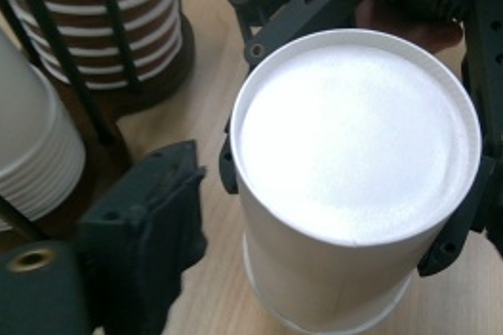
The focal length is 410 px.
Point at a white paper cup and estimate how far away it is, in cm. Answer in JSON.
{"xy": [355, 128], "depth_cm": 8.4}
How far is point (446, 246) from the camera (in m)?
0.12
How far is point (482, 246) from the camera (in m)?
0.24
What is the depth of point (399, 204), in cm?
7.7
